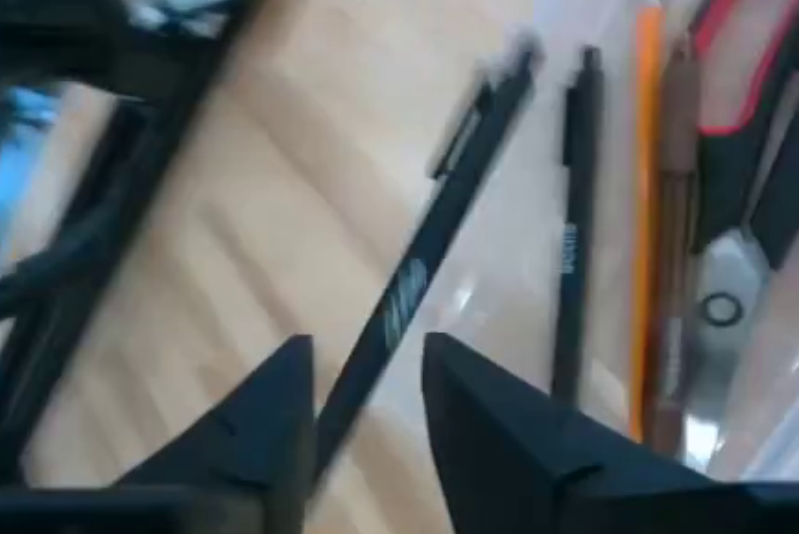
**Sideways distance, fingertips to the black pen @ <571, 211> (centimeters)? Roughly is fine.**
Right: 8 cm.

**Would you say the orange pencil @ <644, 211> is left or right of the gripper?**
Right.

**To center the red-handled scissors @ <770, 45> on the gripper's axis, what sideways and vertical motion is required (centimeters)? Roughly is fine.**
Right: 13 cm, up: 5 cm.

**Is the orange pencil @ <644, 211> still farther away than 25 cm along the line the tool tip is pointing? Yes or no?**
No.

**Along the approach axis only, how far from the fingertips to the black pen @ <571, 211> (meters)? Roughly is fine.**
0.12 m.

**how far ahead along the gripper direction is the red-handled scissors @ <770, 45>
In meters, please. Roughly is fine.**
0.10 m.

